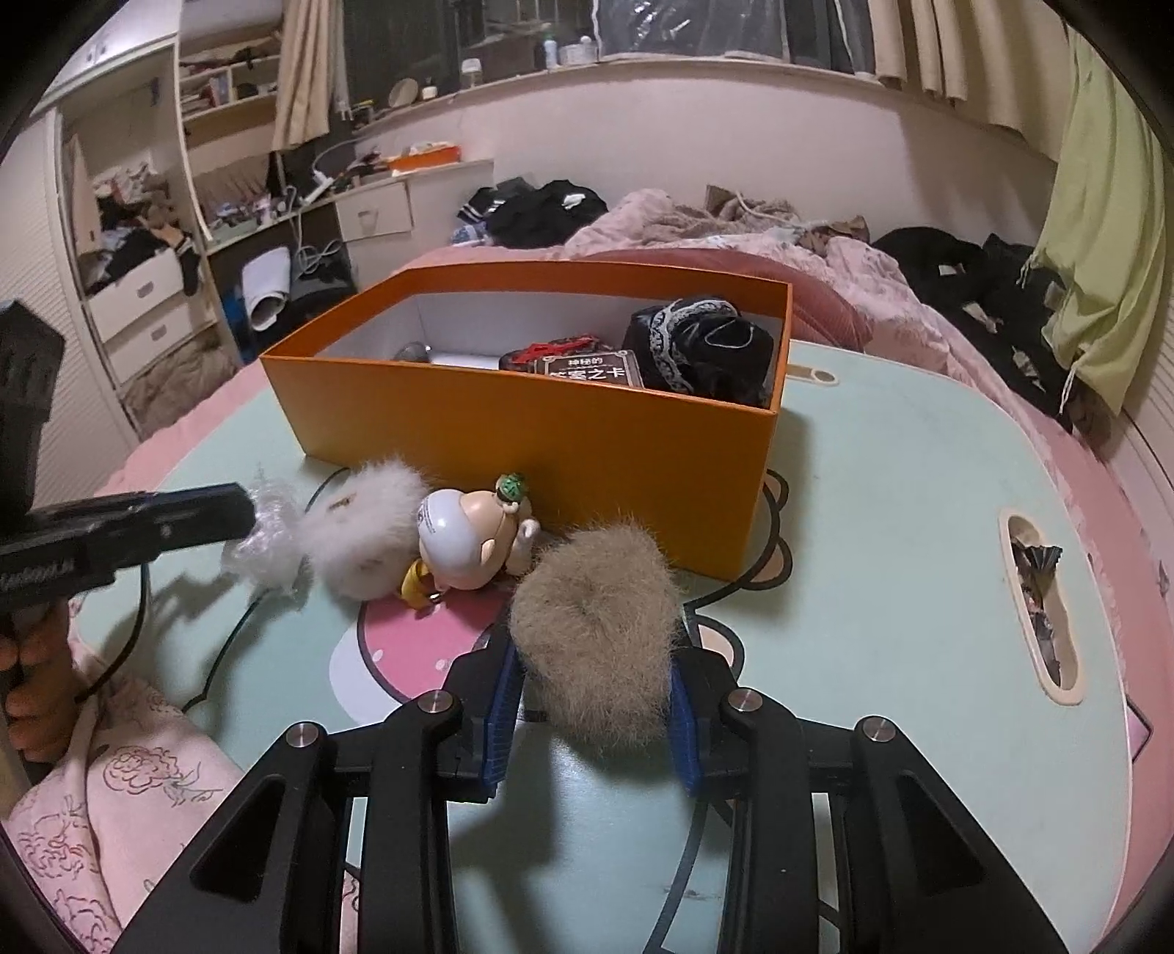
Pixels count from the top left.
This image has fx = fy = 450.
Q1. Interpolating halfway from the white fluffy ball near [364, 531] toward the brown fluffy ball near [596, 632], is the new point to the left or right of where you started?
A1. Right.

Q2. In a mirror-image copy of this photo, is the white fluffy ball near [364, 531] to the right or left of the brown fluffy ball near [596, 632]?
A2. Right.

